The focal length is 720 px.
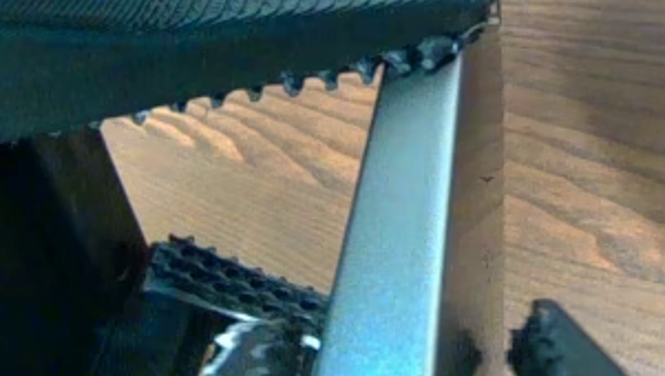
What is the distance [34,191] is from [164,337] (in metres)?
0.041

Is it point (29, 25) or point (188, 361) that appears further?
point (188, 361)

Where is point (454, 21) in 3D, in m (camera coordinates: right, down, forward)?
(0.012, -0.017, 0.070)

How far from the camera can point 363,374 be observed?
72 mm

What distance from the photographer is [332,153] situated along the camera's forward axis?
1.283 feet

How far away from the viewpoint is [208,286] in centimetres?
15.4

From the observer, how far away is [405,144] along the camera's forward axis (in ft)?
0.273

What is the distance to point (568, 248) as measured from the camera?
274mm

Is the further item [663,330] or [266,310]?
[663,330]

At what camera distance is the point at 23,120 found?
0.212 feet

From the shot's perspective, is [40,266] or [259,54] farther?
[40,266]

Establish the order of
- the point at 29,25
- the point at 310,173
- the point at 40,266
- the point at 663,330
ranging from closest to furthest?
the point at 29,25 < the point at 40,266 < the point at 663,330 < the point at 310,173

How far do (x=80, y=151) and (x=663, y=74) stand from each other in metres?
0.222

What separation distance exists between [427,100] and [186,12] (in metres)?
0.033

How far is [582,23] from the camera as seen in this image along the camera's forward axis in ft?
0.997

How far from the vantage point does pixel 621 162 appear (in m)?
0.269

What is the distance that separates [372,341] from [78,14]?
0.135 feet

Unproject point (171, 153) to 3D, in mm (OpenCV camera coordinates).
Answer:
(-112, -25, 512)

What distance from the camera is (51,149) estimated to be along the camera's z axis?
0.418 ft

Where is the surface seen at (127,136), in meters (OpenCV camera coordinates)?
(-0.159, -0.042, 0.569)

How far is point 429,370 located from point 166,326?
9.2 cm

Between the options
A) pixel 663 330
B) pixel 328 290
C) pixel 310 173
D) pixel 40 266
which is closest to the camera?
pixel 40 266
